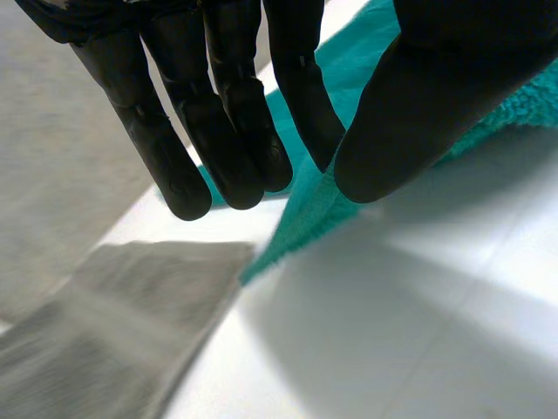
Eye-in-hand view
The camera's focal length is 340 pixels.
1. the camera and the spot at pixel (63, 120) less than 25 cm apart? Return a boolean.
false
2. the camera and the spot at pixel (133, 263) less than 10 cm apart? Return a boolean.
false
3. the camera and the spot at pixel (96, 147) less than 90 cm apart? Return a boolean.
true
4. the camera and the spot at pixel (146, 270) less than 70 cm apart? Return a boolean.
true
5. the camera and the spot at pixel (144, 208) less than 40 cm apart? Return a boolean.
false
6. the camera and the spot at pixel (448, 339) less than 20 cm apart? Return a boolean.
true
